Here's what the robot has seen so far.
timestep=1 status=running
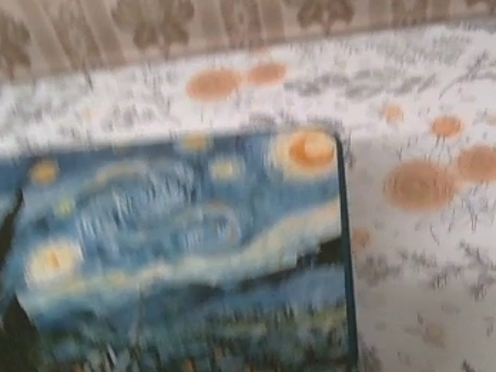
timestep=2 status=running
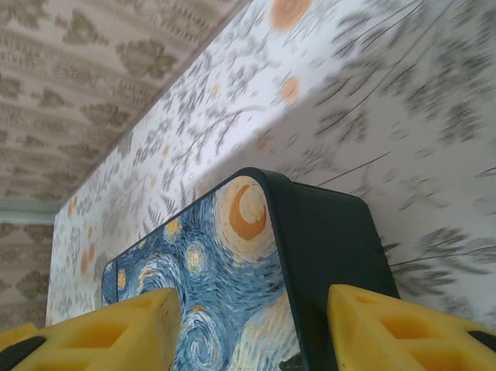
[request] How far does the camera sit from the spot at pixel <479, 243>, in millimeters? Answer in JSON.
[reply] {"estimate_mm": 119}
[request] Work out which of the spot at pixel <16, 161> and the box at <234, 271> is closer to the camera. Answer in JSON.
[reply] {"estimate": "box at <234, 271>"}
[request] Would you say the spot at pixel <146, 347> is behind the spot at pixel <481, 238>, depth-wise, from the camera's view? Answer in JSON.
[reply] {"estimate": false}
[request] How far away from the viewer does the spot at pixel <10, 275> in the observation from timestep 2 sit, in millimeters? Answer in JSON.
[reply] {"estimate_mm": 717}
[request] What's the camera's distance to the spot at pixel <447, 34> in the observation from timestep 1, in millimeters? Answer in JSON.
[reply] {"estimate_mm": 415}
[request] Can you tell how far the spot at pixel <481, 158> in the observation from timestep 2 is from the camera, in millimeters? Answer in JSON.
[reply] {"estimate_mm": 122}
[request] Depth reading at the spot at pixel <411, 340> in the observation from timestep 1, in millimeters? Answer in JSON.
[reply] {"estimate_mm": 247}
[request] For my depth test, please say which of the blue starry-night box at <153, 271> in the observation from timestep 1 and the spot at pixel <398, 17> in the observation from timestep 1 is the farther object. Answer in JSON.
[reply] {"estimate": "spot at pixel <398, 17> in the observation from timestep 1"}
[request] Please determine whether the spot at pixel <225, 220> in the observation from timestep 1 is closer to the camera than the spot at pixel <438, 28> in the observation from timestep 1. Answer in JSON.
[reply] {"estimate": true}
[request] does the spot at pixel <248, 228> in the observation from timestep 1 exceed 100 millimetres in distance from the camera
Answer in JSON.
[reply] {"estimate": true}
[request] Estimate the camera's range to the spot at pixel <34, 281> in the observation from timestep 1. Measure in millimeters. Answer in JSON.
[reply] {"estimate_mm": 214}
